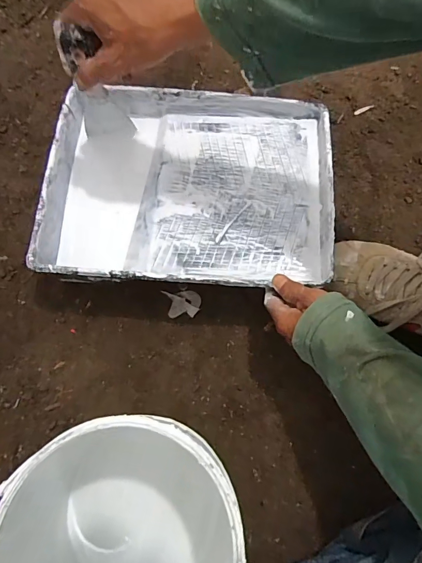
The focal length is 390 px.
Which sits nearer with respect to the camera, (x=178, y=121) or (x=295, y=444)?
(x=295, y=444)

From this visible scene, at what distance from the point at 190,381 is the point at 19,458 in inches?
8.48

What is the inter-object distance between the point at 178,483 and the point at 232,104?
49.4cm

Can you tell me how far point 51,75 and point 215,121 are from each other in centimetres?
27.4

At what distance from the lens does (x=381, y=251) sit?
0.497 metres

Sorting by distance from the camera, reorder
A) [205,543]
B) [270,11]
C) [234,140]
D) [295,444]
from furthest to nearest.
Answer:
[234,140] > [295,444] > [205,543] > [270,11]

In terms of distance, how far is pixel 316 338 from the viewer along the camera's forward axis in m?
0.364

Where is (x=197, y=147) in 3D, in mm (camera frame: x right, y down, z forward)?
(-19, -184, 530)

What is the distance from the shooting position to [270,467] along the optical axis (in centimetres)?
46.1

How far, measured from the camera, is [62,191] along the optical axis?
50.3cm

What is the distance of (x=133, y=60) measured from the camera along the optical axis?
366 mm

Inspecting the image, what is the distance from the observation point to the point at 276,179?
0.506 metres

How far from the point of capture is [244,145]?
52.8 cm

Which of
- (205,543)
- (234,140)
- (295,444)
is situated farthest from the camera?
(234,140)

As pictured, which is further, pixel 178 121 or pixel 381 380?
pixel 178 121

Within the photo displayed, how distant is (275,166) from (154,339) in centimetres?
27.9

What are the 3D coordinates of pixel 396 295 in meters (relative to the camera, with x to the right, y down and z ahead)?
(0.222, 0.017, 0.459)

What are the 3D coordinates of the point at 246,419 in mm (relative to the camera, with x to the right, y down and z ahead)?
(45, 172, 478)

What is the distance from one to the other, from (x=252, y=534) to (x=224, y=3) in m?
0.529

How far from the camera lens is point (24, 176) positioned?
1.817 feet

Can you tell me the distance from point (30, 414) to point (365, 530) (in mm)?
404

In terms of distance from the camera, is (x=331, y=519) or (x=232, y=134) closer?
(x=331, y=519)

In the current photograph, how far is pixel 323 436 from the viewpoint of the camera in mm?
474
